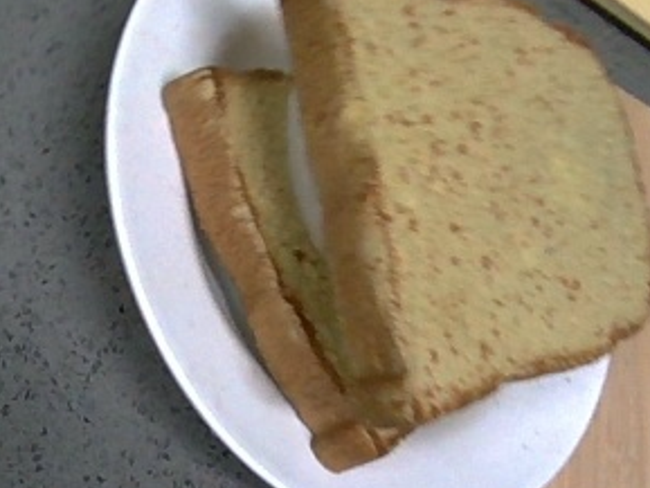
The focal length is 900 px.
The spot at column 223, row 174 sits 9 inches from the camera.
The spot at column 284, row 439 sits 9 inches from the camera.
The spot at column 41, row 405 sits 9 inches from the camera.
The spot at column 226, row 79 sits 9 inches from the camera.
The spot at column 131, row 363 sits 9 inches from the camera.
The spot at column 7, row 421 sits 8 inches from the camera.
